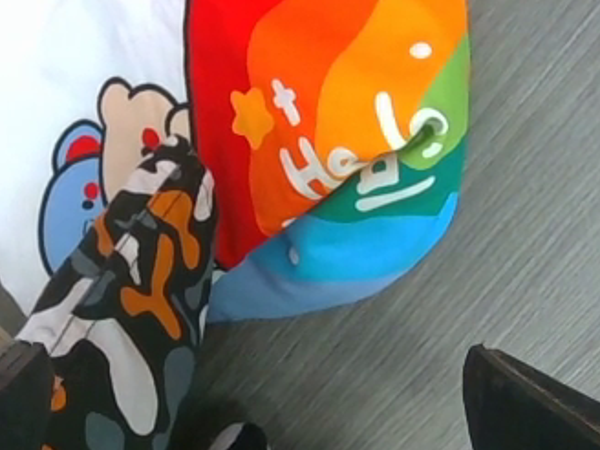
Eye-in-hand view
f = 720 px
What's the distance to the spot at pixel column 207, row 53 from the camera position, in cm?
It's about 31.9 centimetres away.
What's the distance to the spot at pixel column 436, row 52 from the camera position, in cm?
It's about 28.7 centimetres away.
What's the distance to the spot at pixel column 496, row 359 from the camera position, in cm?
It's about 13.3 centimetres away.
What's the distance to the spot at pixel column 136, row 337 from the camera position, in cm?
It's about 25.1 centimetres away.
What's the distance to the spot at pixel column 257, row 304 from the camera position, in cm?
It's about 37.5 centimetres away.
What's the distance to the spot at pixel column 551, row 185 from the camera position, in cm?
It's about 34.4 centimetres away.
